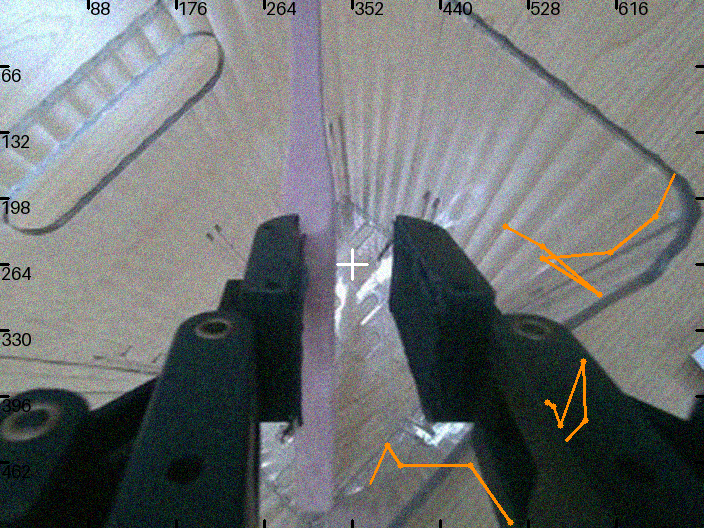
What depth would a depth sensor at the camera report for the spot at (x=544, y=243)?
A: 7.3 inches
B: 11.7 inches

A

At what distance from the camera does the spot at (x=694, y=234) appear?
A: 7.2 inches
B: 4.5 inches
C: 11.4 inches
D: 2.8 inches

A

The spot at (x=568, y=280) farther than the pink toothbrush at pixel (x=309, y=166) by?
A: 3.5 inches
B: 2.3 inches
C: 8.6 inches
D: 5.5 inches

A

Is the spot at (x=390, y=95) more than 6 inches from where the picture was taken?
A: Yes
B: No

A

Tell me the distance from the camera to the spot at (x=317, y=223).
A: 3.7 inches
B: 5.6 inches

A

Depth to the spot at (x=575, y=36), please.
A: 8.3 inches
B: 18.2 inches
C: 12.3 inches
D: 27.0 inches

A

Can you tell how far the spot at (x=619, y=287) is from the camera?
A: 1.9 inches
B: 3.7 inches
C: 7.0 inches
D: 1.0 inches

C

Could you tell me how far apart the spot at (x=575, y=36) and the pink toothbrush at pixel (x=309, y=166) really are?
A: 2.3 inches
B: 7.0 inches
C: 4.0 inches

B

